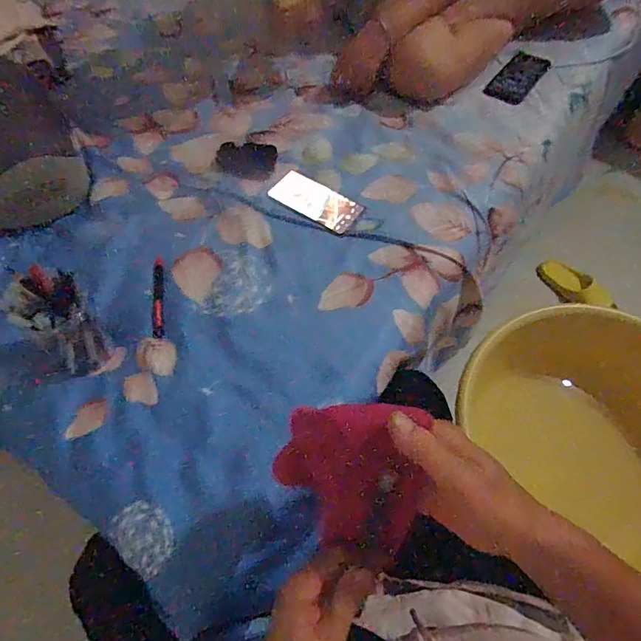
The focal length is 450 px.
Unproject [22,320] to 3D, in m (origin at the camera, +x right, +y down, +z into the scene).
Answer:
(-0.368, 0.000, 0.560)

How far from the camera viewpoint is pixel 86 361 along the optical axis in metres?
0.60

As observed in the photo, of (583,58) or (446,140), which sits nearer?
(446,140)

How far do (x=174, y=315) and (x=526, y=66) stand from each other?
866 mm

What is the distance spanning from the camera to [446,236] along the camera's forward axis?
742mm

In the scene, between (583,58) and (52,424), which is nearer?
(52,424)

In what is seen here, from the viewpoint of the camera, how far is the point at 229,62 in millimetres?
989

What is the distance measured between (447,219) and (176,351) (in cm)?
48.0

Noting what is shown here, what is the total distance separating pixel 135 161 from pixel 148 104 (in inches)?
6.73

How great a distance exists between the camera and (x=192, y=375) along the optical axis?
61.7cm

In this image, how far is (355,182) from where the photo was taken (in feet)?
2.65

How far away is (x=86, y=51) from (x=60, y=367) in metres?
0.82

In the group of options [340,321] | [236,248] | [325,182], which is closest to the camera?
[340,321]

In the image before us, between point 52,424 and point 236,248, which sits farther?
point 236,248

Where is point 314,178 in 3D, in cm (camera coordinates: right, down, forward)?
(-1.1, -25.5, 81.3)

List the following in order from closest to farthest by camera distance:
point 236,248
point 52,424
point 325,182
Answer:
point 52,424
point 236,248
point 325,182

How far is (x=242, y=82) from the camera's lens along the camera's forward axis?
0.97m

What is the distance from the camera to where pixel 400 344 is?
2.147 feet

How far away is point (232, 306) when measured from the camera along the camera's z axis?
2.194 feet

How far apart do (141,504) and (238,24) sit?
0.98 m

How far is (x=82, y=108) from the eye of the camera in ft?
3.02

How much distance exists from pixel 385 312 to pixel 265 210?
281 millimetres

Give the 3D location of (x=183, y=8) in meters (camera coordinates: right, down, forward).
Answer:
(-0.320, -0.728, 1.059)
